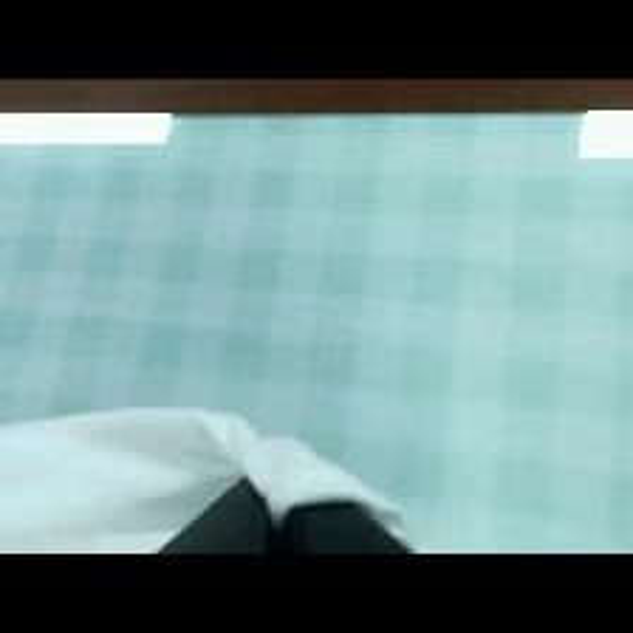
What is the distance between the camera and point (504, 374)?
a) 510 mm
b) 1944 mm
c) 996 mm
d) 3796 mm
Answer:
a
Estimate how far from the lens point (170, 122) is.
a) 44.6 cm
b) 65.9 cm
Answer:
b
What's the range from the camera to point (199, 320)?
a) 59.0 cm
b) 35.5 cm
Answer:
a
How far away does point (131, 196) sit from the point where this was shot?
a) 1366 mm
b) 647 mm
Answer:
b
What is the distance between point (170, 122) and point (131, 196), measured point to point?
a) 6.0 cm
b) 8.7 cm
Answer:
b
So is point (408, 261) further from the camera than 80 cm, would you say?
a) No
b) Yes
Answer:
a
